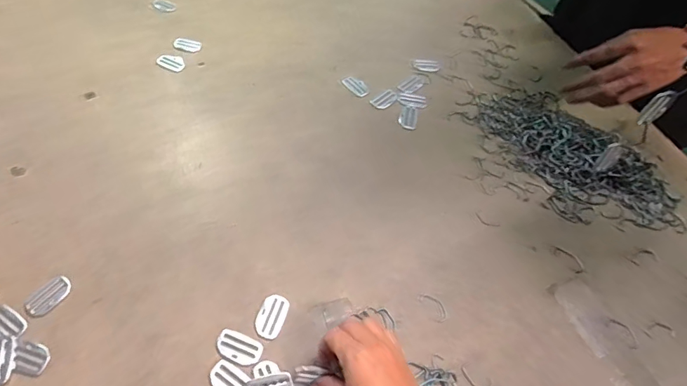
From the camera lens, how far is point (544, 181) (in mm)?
649

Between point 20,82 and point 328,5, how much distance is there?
517 millimetres

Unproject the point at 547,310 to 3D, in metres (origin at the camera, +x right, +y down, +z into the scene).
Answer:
(0.223, 0.129, 0.550)

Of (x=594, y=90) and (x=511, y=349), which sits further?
(x=594, y=90)

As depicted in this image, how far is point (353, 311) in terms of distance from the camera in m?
0.511

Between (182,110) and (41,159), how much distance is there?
196 millimetres

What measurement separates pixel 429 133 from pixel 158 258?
0.409 meters

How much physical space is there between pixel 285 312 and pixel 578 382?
0.307 m

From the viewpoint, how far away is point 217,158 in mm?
598

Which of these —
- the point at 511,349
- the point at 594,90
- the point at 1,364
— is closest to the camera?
the point at 1,364

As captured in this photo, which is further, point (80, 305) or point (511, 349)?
point (511, 349)

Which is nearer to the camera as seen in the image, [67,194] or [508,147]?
[67,194]

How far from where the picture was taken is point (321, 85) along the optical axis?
0.701m

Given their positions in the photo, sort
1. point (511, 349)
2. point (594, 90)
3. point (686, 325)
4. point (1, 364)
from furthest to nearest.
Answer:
point (594, 90), point (686, 325), point (511, 349), point (1, 364)

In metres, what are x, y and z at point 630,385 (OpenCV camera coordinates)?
(0.292, 0.196, 0.524)

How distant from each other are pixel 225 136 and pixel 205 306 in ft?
0.794

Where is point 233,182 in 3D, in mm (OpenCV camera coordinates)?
(-145, -15, 582)

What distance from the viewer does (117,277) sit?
1.597ft

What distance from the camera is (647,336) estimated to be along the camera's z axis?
0.552 meters

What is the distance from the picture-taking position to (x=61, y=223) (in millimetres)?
511

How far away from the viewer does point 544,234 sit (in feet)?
1.965

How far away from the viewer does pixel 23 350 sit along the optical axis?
430 millimetres

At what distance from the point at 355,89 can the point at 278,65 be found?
13.2 cm
